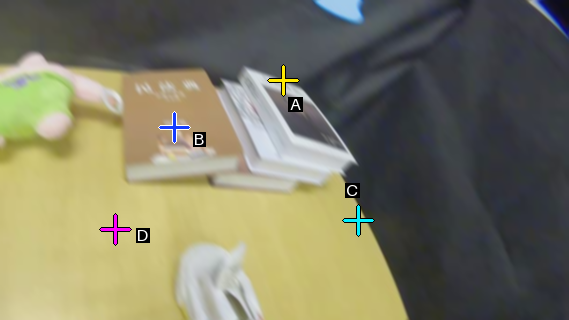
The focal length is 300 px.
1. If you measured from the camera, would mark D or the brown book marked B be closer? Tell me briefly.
It looks like mark D is nearer.
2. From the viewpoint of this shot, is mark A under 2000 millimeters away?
Yes.
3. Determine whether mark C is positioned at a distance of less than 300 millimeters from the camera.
No.
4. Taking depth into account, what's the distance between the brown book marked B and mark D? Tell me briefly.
Approximately 205 millimeters.
